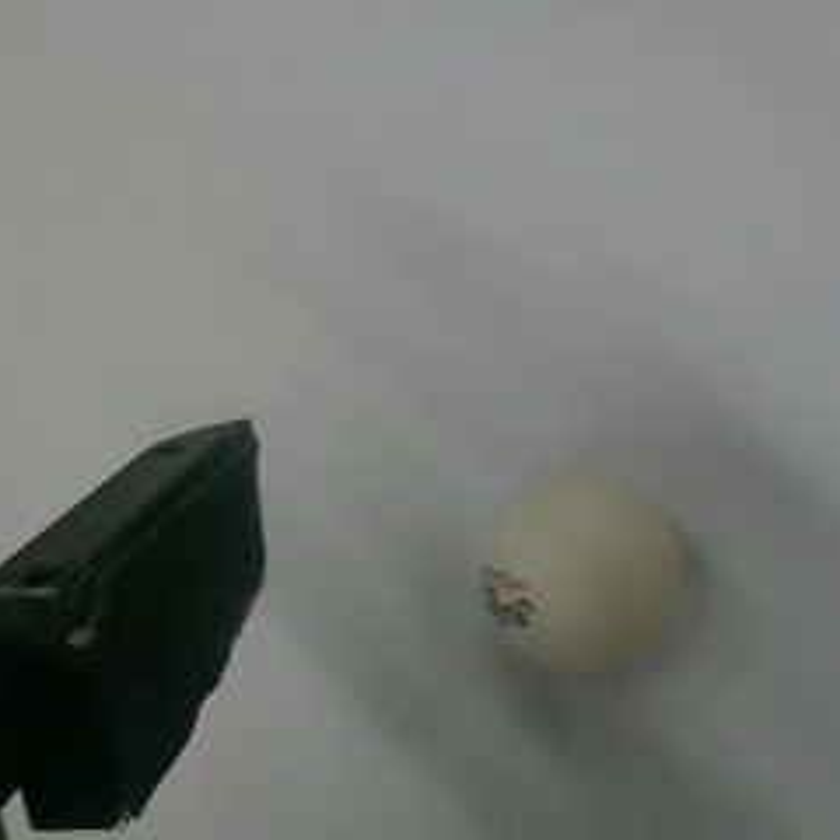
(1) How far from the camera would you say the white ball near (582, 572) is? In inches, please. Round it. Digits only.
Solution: 5
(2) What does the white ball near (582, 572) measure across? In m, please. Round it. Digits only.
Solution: 0.04
